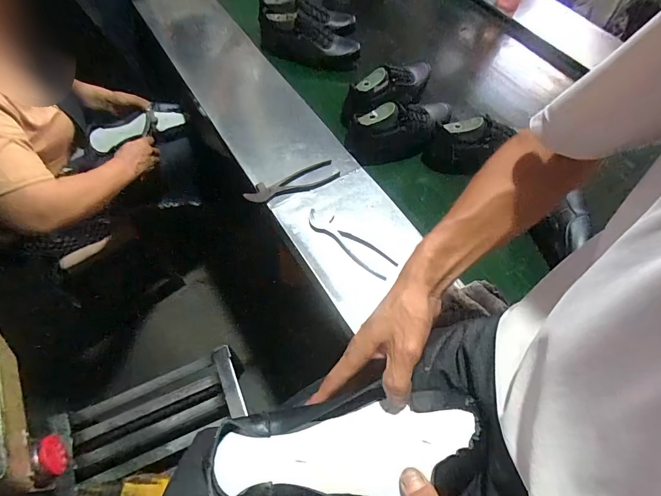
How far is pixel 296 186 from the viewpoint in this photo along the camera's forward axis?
0.741 m

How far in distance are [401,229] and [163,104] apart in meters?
0.753

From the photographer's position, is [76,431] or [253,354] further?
[253,354]

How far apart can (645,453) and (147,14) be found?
1628mm

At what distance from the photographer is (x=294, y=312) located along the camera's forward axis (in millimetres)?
1426

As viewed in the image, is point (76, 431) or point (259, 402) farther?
point (259, 402)

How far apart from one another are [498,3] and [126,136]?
121.1 cm

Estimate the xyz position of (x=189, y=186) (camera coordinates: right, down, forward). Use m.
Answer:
(-0.435, -0.189, 1.116)

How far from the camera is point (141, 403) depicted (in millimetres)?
956

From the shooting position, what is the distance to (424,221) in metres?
0.718

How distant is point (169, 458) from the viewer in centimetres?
90.0

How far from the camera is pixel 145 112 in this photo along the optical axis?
3.087 ft

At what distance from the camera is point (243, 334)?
1345 millimetres

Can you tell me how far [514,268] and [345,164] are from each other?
1.320 ft

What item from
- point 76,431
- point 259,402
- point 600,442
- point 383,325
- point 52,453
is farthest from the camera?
point 259,402

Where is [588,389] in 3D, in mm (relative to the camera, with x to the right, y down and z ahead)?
(186, 102, 261)

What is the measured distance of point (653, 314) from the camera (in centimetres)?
22.0

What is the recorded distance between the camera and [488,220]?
0.372 meters

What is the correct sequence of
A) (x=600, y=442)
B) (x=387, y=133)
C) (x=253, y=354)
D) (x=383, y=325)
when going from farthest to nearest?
(x=253, y=354)
(x=387, y=133)
(x=383, y=325)
(x=600, y=442)

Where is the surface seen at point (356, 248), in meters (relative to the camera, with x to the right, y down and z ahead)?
(0.050, 0.002, 0.690)

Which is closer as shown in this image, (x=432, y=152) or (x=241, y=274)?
(x=432, y=152)

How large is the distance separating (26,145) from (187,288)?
0.771 m

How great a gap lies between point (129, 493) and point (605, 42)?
2.023 metres
